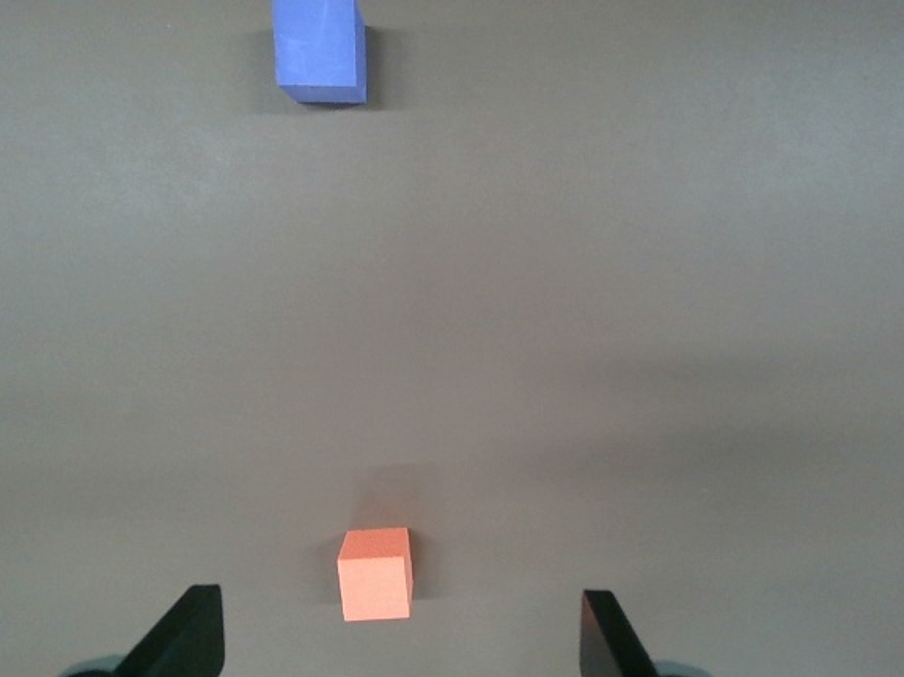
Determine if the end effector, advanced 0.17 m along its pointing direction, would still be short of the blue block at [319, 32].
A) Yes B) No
A) Yes
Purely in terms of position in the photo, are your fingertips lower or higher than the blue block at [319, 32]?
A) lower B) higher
A) lower
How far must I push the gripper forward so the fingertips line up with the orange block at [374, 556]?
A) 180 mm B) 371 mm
B) 371 mm
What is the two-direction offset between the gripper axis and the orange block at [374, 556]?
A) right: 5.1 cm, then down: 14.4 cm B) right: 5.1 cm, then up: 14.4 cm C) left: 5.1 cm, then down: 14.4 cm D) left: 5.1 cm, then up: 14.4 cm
C) left: 5.1 cm, then down: 14.4 cm
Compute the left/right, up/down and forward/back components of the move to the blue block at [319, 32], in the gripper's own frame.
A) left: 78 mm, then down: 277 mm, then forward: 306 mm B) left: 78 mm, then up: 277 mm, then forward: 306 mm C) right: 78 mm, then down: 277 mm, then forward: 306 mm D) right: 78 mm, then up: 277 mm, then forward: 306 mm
B) left: 78 mm, then up: 277 mm, then forward: 306 mm
